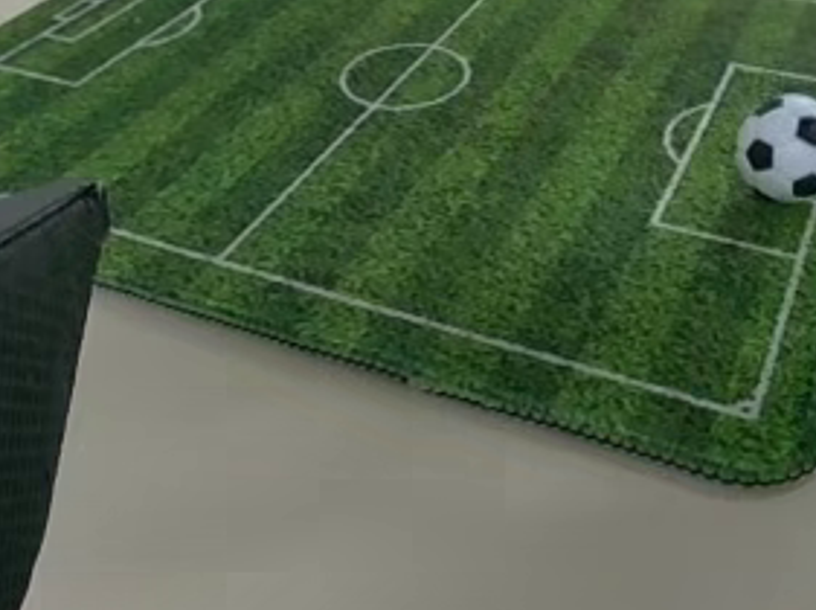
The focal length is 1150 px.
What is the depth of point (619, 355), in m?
0.199
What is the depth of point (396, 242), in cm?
23.0
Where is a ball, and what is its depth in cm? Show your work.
Location: (794, 146)
Edges: (792, 94), (792, 201)
Size in the image = 201 - 94 = 107 px
Real size ≈ 2.2 cm
Depth = focal length × real size / size in the image = 1150 × 2.2 / 107 = 23.6 cm
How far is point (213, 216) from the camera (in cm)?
24.2
